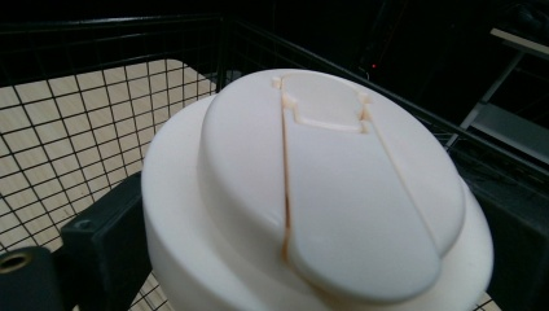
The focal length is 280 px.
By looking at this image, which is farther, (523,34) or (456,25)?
(456,25)

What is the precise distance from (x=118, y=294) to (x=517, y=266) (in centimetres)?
9.4

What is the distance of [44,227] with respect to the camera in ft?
0.74

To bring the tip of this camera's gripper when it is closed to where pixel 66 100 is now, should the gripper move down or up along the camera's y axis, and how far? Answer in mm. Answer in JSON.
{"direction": "up", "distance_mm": 75}

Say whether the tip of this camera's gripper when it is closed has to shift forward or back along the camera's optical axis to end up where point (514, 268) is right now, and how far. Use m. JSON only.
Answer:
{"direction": "back", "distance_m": 0.046}

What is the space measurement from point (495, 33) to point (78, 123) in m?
1.31

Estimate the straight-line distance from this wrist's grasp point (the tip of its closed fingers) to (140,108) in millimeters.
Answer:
319

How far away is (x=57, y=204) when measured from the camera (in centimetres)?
24.2

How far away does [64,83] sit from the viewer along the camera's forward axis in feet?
1.22

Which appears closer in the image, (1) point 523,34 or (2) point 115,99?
(2) point 115,99

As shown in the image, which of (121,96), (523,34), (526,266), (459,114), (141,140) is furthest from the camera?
(459,114)

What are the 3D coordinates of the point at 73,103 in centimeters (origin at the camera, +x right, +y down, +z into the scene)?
(-24.8, -6.5, 34.5)

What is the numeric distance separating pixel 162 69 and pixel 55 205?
0.916ft

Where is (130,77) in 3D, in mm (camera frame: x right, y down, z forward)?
(-213, -116, 414)

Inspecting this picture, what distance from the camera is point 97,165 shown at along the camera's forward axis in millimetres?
281

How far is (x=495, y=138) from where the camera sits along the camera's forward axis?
1514 millimetres

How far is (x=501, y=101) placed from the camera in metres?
1.42

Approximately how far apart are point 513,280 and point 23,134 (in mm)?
393

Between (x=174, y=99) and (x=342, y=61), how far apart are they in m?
1.17

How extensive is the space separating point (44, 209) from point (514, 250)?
0.29m

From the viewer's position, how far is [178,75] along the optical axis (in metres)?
0.45

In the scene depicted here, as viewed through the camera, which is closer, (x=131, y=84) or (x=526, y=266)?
(x=526, y=266)

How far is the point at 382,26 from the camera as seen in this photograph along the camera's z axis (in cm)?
141.9

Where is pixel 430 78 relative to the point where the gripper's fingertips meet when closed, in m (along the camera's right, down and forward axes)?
(0.702, -0.356, 1.159)

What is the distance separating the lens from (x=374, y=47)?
1485 millimetres

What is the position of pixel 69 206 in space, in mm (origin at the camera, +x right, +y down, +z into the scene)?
(-178, 45, 242)

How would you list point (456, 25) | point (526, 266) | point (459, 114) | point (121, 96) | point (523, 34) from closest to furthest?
point (526, 266) < point (121, 96) < point (523, 34) < point (456, 25) < point (459, 114)
